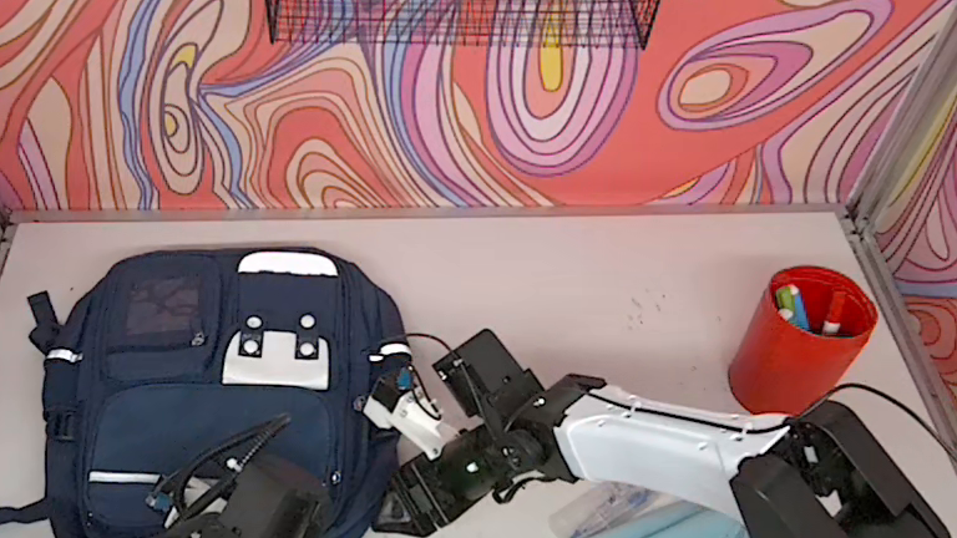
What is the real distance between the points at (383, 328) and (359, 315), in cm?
3.1
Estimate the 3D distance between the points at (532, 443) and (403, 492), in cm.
16.9
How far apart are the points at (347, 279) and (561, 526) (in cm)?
36.7
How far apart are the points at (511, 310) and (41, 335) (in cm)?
56.4
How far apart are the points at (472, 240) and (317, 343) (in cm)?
37.5
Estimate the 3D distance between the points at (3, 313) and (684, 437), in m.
0.867
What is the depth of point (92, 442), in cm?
91.0
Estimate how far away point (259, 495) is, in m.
0.656
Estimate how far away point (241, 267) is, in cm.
105.5
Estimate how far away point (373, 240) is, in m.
1.275
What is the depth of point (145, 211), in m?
1.271
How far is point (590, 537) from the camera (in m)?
0.925
